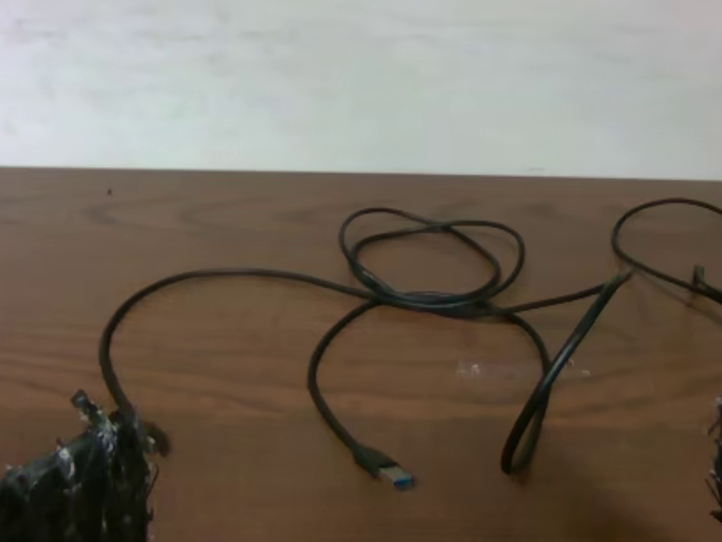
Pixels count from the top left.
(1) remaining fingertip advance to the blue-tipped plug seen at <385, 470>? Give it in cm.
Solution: To be level with the blue-tipped plug seen at <385, 470>, the gripper must still advance 14.6cm.
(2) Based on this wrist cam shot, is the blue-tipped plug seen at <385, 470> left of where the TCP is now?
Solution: Yes
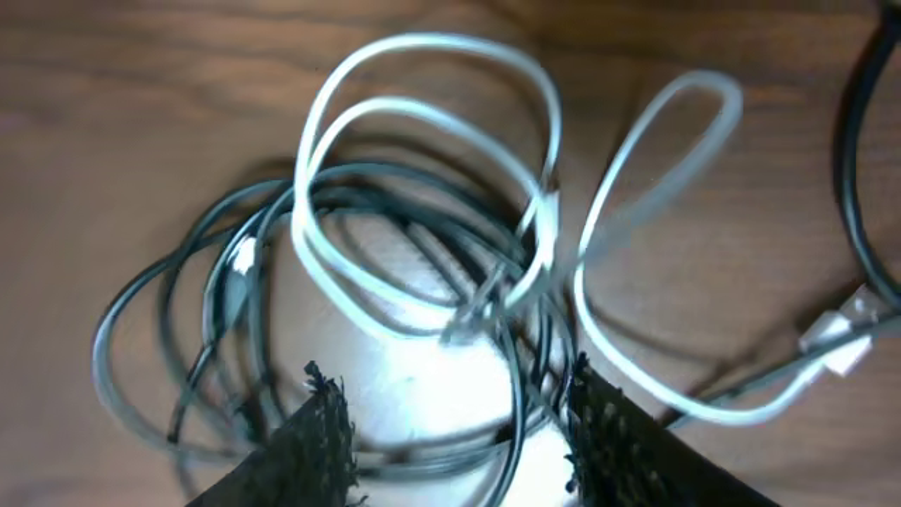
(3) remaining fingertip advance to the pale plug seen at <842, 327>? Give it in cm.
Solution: To be level with the pale plug seen at <842, 327>, the gripper must still advance 5.4cm.
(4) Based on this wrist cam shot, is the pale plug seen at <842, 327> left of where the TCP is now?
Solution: No
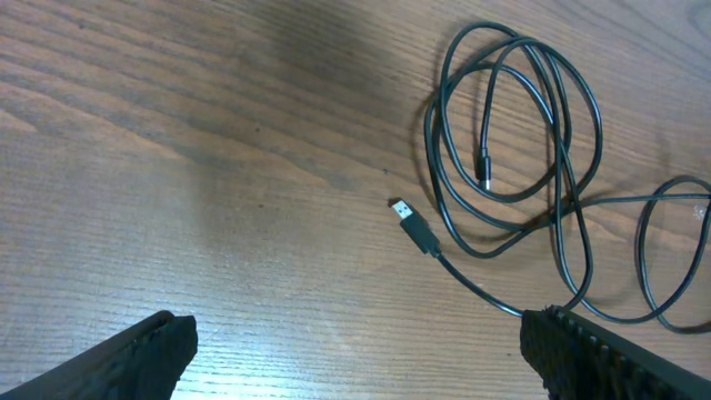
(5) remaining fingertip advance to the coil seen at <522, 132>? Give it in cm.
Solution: To be level with the coil seen at <522, 132>, the gripper must still advance 22.3cm.
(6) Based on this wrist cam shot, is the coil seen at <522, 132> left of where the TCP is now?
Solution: No
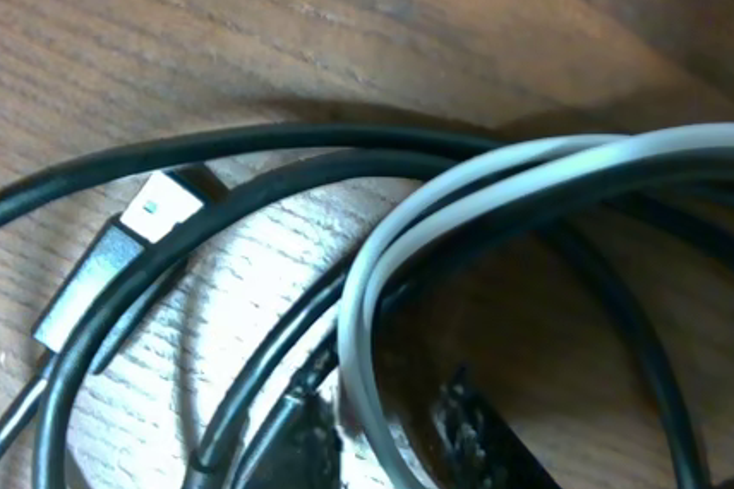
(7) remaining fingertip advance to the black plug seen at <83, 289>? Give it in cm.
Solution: To be level with the black plug seen at <83, 289>, the gripper must still advance 1.8cm.
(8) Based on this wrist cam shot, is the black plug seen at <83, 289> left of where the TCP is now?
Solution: Yes
